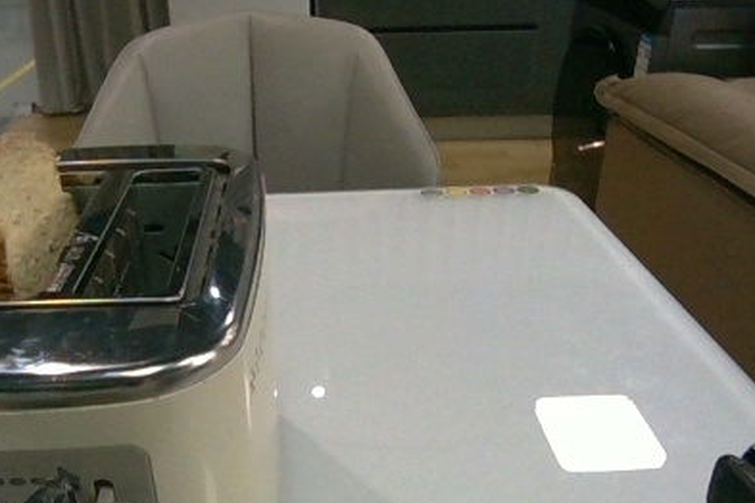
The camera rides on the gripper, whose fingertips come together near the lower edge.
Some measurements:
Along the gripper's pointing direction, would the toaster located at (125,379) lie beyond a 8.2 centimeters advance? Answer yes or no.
Yes
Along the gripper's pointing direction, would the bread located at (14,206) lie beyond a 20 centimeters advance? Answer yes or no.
Yes
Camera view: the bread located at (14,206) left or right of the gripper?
Left
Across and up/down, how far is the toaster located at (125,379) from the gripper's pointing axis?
Left: 6.6 centimeters / down: 7.6 centimeters
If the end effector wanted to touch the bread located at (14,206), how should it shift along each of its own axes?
Left: 13.9 centimeters / down: 6.3 centimeters / forward: 24.8 centimeters
